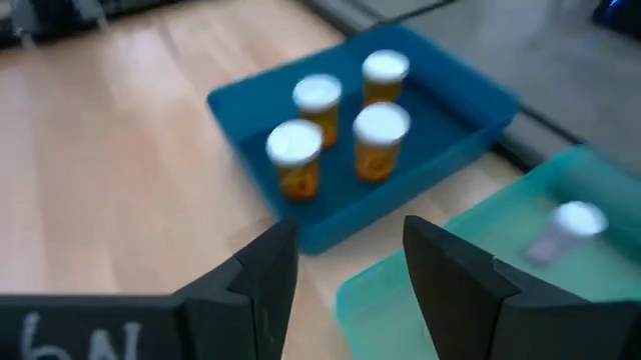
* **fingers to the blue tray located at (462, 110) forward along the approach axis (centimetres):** 27.5
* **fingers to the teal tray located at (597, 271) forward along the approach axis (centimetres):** 13.1
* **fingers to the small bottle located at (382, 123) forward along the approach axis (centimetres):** 19.0
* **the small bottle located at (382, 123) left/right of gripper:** right
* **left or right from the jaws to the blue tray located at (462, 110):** right
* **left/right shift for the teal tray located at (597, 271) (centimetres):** right: 22.2
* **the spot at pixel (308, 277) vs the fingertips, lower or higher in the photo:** lower
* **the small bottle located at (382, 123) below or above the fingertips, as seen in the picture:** above
